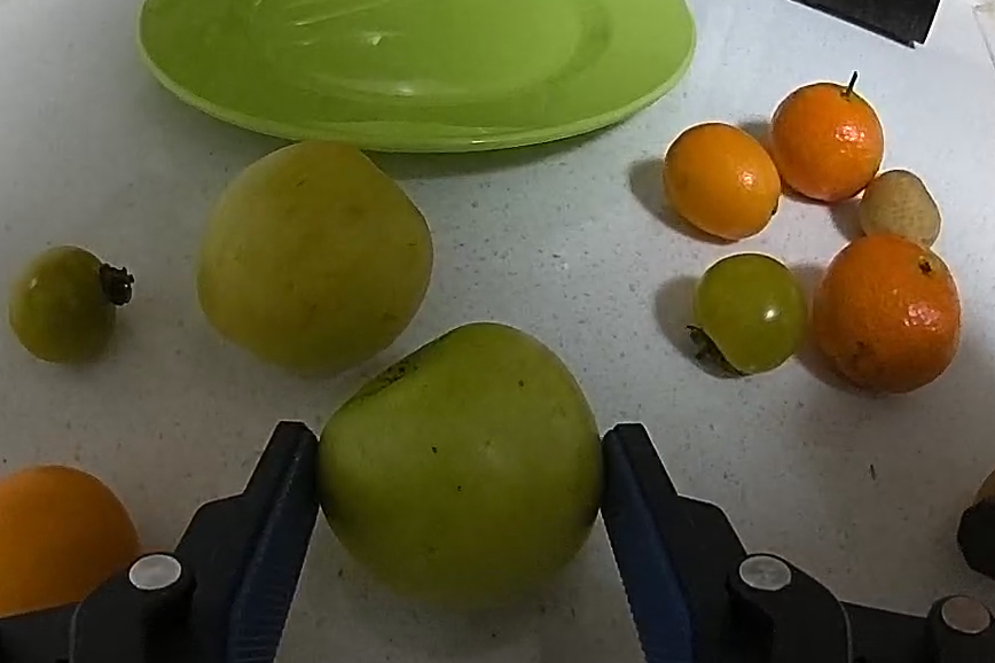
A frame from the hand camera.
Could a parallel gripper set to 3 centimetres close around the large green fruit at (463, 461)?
Nope.
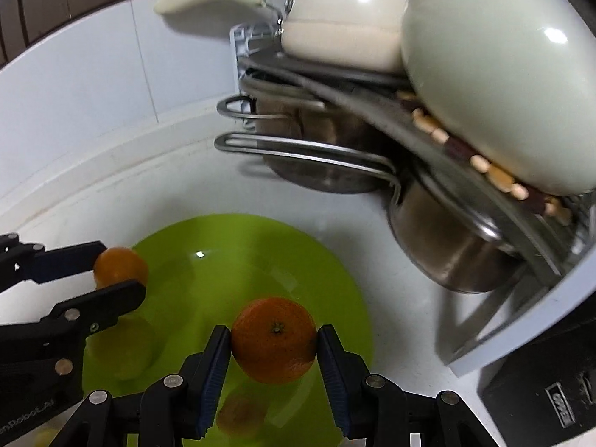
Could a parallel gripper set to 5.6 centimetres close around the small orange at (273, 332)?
Yep.
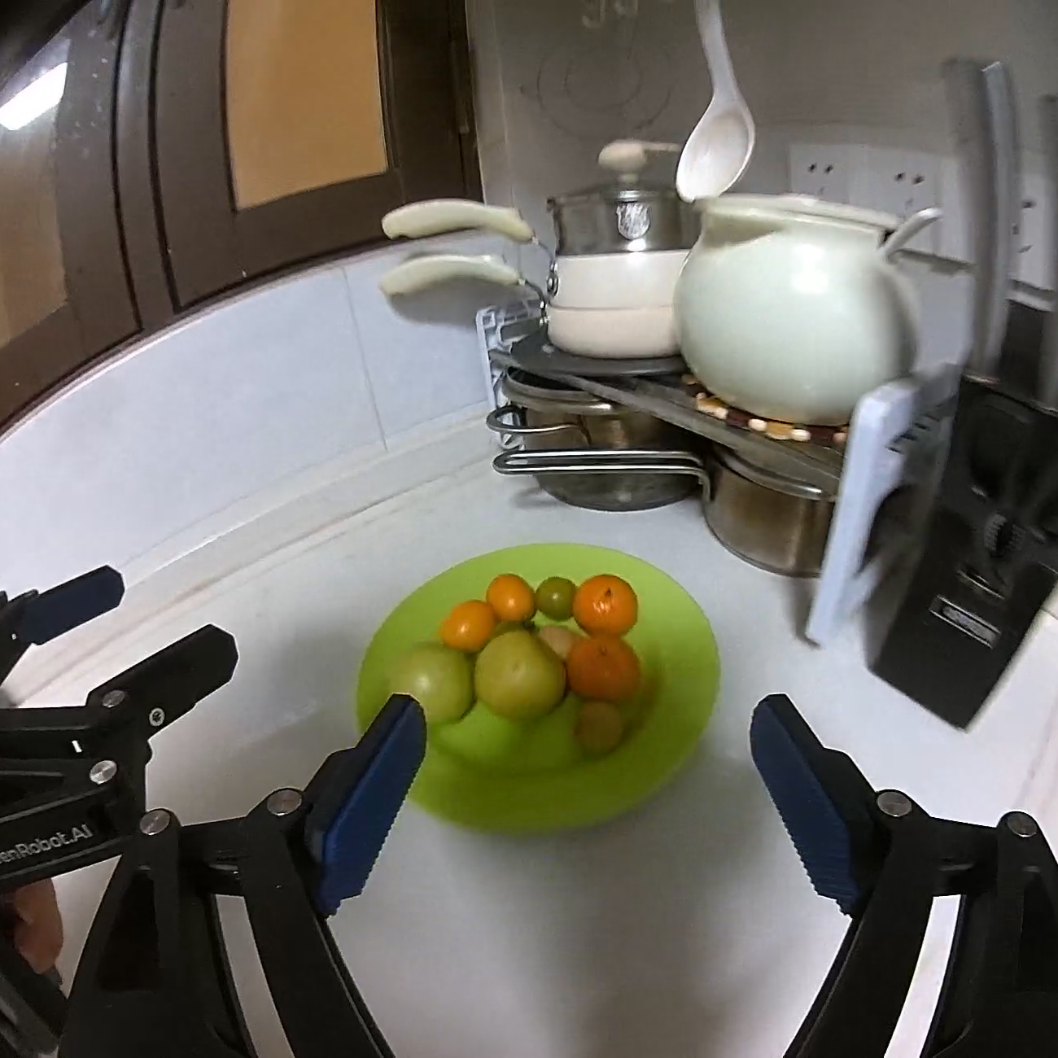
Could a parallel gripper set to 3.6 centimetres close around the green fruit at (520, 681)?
Nope.
